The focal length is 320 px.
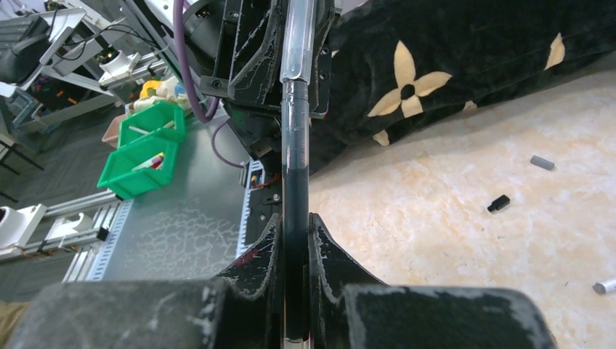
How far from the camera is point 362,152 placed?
2.132 ft

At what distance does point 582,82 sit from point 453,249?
408mm

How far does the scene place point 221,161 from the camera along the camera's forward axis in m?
0.756

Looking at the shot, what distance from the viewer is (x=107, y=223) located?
2.619 ft

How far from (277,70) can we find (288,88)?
0.138 feet

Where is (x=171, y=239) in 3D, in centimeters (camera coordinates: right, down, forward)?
(-29.8, 13.7, 68.4)

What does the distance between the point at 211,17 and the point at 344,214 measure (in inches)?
15.88

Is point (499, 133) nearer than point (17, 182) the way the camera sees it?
Yes

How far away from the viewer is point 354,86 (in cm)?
55.1

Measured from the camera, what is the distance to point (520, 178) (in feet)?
1.646

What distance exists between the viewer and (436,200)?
53.0 centimetres

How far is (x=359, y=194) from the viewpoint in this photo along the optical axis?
1.948 feet

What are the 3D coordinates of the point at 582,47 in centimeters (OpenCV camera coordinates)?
(43.1, -20.3, 48.9)

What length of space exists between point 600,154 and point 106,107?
12.630 ft

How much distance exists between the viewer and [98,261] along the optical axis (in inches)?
28.57

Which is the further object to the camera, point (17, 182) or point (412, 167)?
point (17, 182)

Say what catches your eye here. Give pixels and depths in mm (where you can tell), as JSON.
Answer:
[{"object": "dark pen", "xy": [294, 145], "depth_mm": 112}, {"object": "clear cap", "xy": [298, 36]}, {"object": "black cap", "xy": [497, 203], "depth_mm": 480}, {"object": "grey cap", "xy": [541, 162], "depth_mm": 497}]

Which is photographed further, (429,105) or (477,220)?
(429,105)
